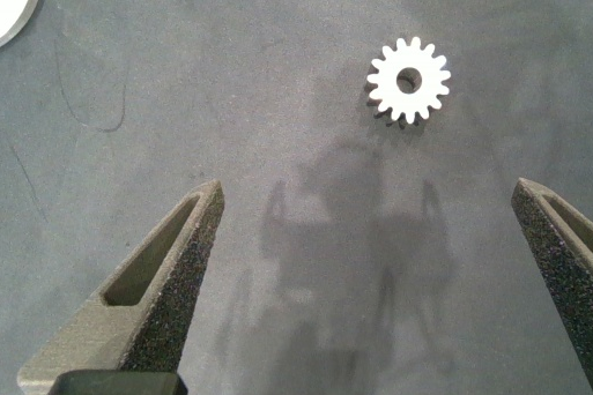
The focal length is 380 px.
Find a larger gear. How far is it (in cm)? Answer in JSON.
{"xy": [412, 59], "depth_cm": 22.4}
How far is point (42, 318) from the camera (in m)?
0.284
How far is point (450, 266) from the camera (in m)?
0.272
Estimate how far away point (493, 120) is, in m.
0.257
